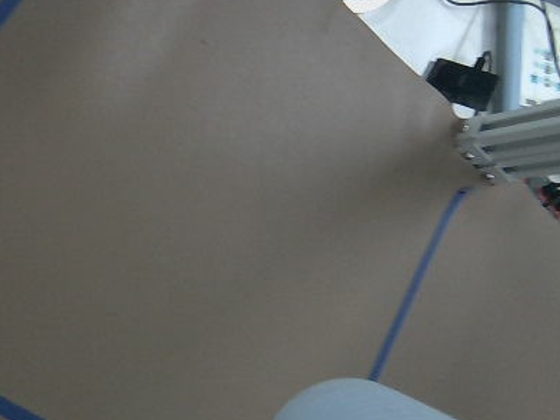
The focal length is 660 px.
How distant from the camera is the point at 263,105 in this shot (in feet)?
1.672

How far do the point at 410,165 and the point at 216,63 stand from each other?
7.99 inches

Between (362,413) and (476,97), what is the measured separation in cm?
62.1

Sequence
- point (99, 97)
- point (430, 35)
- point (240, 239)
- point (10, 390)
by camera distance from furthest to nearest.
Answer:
1. point (430, 35)
2. point (240, 239)
3. point (99, 97)
4. point (10, 390)

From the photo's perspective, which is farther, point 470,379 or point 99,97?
point 470,379

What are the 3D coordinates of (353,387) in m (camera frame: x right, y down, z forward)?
(0.023, 0.056, 0.212)

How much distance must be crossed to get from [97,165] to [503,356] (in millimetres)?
430

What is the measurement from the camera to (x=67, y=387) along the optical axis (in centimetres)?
41.2

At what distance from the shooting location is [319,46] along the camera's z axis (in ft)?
1.781

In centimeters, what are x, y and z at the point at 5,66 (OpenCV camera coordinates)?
(-17.1, -9.0, 40.3)

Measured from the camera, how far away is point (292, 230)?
518mm

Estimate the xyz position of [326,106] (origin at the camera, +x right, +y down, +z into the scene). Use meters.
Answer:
(0.037, -0.084, 0.544)

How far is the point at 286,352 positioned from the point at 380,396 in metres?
0.312

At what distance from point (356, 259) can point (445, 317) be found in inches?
4.50

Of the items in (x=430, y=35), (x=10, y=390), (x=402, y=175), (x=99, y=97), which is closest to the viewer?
(x=10, y=390)

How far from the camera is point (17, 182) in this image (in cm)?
40.2

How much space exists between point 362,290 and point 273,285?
3.45 inches

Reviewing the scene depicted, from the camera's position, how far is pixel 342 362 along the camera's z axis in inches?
21.17

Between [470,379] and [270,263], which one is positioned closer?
[270,263]

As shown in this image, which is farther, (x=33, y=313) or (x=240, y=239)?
(x=240, y=239)

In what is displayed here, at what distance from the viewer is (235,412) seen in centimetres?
48.0

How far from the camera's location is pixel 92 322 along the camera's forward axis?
423 mm

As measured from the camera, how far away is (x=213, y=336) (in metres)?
0.474
